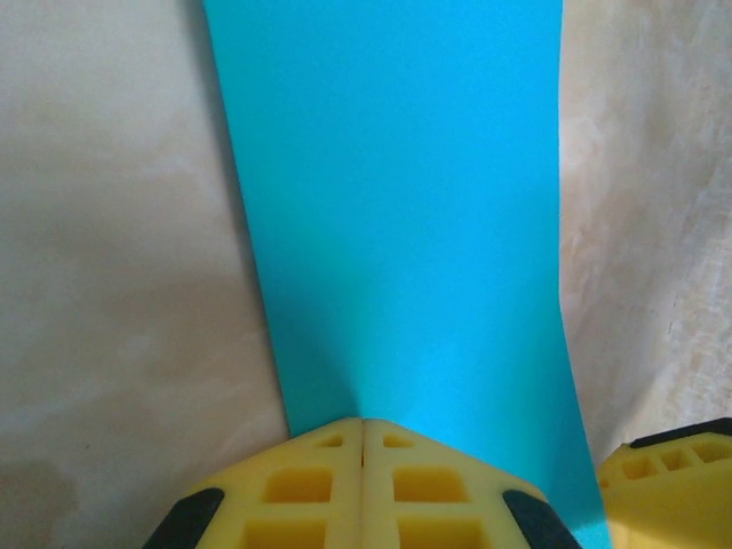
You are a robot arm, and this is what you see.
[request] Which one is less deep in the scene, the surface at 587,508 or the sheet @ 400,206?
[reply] sheet @ 400,206
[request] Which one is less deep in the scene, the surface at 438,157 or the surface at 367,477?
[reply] surface at 367,477
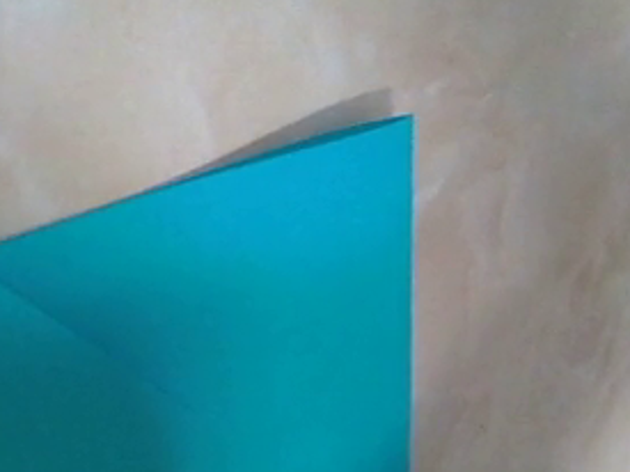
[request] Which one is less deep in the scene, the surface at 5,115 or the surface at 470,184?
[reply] surface at 5,115
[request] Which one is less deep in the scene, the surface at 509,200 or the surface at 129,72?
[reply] surface at 129,72
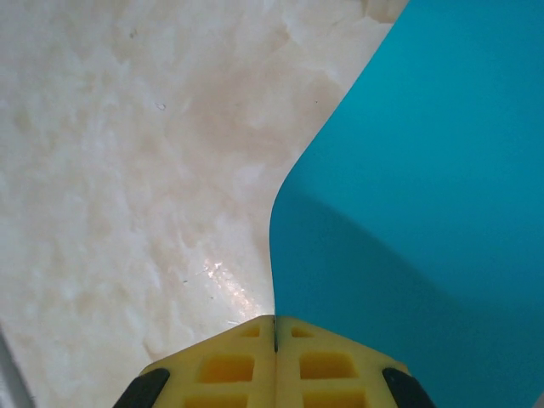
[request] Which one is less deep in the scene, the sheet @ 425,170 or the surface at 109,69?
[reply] sheet @ 425,170
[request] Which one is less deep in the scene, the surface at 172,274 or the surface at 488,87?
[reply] surface at 488,87
